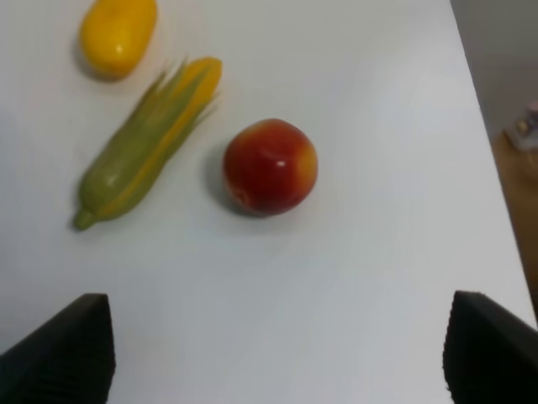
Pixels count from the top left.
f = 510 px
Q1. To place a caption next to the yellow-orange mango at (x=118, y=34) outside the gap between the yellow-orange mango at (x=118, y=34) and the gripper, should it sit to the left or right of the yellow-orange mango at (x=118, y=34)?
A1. Left.

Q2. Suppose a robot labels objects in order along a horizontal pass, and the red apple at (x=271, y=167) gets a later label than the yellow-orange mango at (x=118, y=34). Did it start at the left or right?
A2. Left.

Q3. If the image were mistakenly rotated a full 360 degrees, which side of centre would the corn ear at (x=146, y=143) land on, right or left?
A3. Left.

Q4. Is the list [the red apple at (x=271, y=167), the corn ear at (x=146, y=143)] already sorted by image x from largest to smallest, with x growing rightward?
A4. Yes.

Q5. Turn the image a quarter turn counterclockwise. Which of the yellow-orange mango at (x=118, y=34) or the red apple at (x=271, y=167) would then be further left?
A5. The yellow-orange mango.

